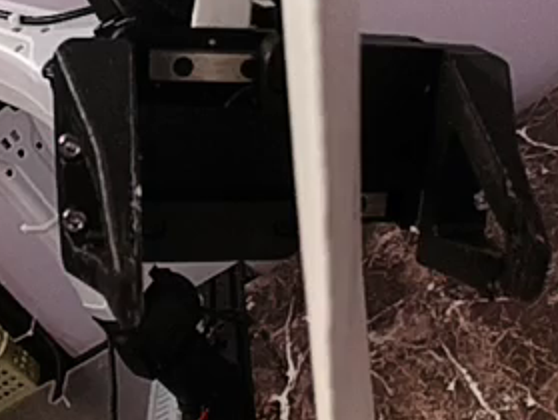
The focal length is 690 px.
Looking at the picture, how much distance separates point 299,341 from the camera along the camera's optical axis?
0.654m

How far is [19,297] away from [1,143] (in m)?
0.399

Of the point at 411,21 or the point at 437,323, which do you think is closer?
the point at 437,323

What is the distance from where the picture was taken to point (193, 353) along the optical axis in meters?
0.628

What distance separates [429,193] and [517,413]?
1.008ft

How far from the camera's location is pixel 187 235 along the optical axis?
0.682ft

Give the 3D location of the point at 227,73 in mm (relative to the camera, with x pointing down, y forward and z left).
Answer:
(-40, 199, 16)

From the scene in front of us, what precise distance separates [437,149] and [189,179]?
0.075 metres

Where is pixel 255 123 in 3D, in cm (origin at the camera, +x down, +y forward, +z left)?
(-2.6, 20.7, 0.7)

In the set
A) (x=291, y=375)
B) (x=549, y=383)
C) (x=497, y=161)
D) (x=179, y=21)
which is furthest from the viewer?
(x=291, y=375)

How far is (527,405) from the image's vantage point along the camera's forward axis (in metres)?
0.444

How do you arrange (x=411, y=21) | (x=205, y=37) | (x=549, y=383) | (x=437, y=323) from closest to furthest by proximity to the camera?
1. (x=205, y=37)
2. (x=549, y=383)
3. (x=437, y=323)
4. (x=411, y=21)

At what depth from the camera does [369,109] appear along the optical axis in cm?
20.2

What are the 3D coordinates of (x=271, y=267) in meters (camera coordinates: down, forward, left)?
(0.069, 0.833, 0.010)

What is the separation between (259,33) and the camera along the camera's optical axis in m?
0.197

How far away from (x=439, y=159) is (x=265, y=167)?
53 millimetres

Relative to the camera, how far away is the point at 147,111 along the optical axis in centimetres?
20.6

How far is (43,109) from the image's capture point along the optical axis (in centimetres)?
36.3

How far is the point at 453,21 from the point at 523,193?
0.639m

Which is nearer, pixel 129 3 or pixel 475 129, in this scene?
pixel 475 129

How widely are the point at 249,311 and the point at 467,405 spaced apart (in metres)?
0.322

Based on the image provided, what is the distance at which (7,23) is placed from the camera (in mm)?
380

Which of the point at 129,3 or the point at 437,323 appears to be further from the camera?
the point at 437,323
